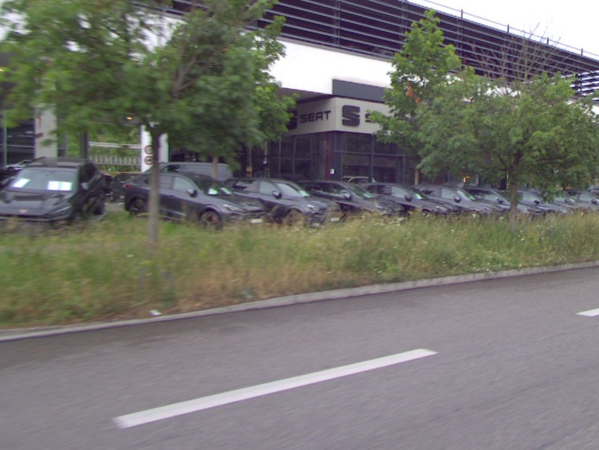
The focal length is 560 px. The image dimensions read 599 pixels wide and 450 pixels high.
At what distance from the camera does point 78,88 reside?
8105 mm

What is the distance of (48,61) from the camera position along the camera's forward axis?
754 centimetres

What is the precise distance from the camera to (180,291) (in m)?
8.29

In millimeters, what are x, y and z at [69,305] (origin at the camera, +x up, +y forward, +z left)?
(-986, 7768, 2908)

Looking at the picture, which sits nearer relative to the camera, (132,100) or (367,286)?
(132,100)

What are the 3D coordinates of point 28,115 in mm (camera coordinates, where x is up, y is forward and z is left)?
(1515, 8622, 3818)

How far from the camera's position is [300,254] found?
9612mm

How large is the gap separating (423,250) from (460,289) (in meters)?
1.40

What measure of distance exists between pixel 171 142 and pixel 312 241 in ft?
9.25

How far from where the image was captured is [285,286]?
29.4ft

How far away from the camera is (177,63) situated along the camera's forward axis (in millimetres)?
9119

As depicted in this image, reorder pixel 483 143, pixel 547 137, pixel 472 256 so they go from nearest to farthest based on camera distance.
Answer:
1. pixel 472 256
2. pixel 547 137
3. pixel 483 143

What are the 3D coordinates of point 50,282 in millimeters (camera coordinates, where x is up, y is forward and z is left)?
(-696, 7694, 3104)

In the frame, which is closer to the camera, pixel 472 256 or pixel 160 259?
pixel 160 259

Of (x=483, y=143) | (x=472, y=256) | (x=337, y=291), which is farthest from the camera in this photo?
(x=483, y=143)

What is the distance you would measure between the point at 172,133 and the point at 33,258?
2.74 metres

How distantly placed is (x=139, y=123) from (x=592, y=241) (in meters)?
11.7

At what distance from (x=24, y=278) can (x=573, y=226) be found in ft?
44.2

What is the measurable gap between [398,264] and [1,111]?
21.0 feet

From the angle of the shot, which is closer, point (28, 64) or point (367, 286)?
point (28, 64)

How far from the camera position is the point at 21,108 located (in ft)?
26.1

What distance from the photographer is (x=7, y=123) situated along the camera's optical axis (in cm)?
794

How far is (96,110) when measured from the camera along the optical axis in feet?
25.6
